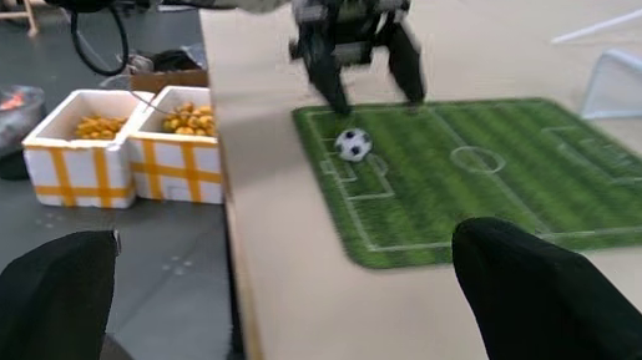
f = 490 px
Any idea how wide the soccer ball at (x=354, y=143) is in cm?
about 2.3 cm
